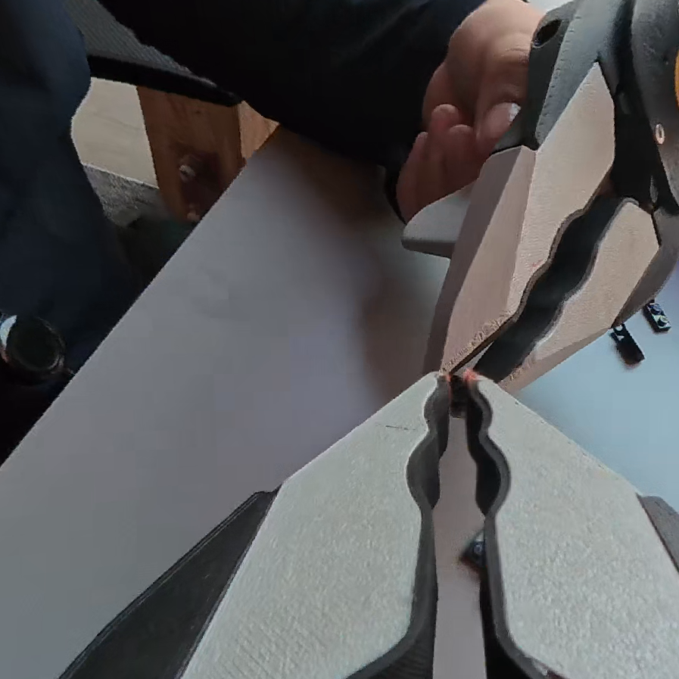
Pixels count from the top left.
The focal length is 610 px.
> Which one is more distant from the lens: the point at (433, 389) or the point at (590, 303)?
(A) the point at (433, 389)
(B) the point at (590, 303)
(B) the point at (590, 303)
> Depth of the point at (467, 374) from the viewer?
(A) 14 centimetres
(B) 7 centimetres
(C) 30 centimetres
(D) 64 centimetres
(A) 14 centimetres
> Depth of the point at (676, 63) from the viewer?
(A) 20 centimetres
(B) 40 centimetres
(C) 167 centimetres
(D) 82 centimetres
(A) 20 centimetres
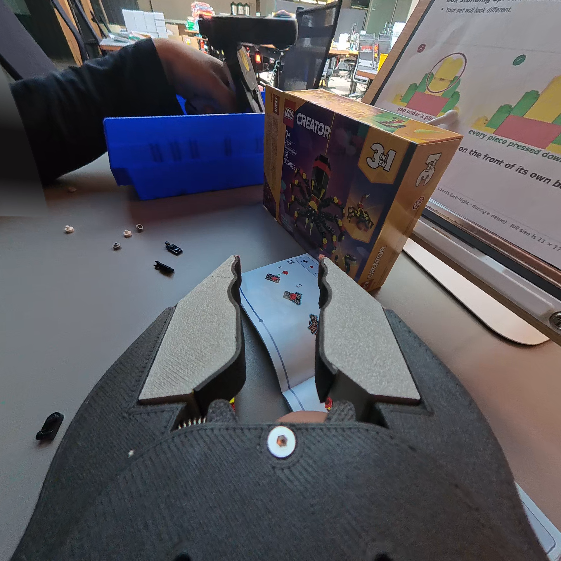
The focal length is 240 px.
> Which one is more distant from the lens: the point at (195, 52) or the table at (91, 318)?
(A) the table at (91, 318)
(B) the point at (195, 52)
(B) the point at (195, 52)
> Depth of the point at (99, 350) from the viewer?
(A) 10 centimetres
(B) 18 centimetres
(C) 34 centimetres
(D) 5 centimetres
(B) 18 centimetres
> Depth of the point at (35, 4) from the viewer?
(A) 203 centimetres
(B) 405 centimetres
(B) 405 centimetres
